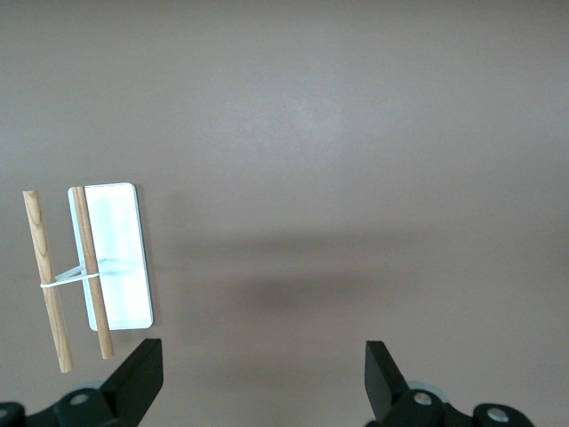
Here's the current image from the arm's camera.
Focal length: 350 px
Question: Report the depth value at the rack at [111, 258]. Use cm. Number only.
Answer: 55.2

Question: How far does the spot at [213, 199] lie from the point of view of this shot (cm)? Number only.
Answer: 53.7

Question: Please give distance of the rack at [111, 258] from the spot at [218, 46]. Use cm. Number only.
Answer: 36.8

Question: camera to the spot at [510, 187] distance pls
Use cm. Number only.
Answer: 51.7

